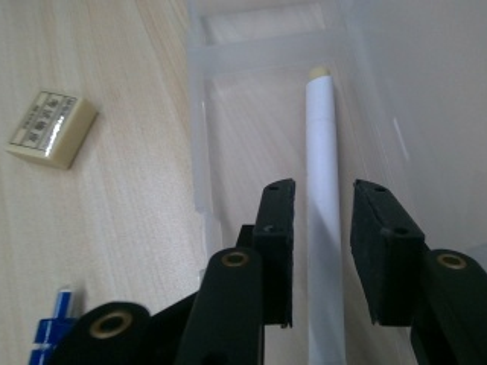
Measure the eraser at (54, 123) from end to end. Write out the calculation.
Physical size ≈ 3.2 cm
Edges: (35, 162), (68, 95)
Apparent size = √((68 - 35)² + (162 - 95)²) = 75 px
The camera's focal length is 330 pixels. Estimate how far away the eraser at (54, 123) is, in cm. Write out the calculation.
Depth = focal length · physical size / apparent size = 330 · 3.2 / 75 = 14.1 cm
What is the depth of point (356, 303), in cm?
12.2
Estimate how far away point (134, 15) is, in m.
0.179
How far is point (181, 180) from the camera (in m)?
0.144
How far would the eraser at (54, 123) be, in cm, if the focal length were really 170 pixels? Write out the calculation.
Depth = focal length · physical size / apparent size = 170 · 3.2 / 75 = 7.3 cm
